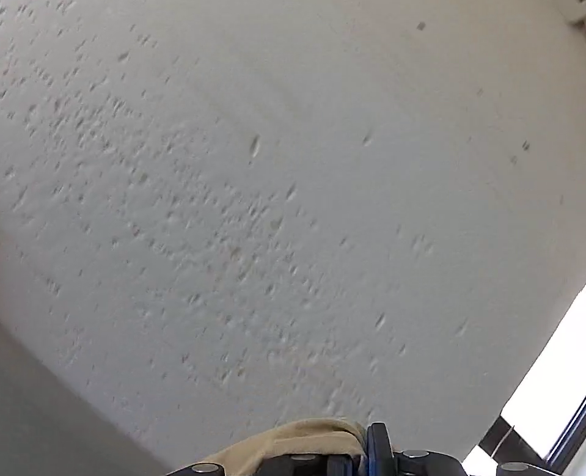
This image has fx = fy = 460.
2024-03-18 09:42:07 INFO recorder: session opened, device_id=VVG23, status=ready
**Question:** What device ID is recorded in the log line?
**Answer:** VVG23

**Question:** Depth-wise, how much farther is the surface at (582, 104) than the surface at (259, 228), in centimeters?
**Answer:** Around 22.7 centimetres

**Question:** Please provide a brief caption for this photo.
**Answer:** Upward view of a pitted pale surface

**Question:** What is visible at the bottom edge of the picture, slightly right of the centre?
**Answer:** It is a tan, rounded object with dark mechanical parts beside it.

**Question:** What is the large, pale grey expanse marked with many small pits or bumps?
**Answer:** A textured ceiling or wall

**Question:** Depth estimate for the surface at (223, 124), please. Report lengths in centimeters.
**Answer:** Around 89.8 centimetres

**Question:** Is the separation between the textured white ceiling at (252, 153) and the camera under 60 centimetres?
**Answer:** No

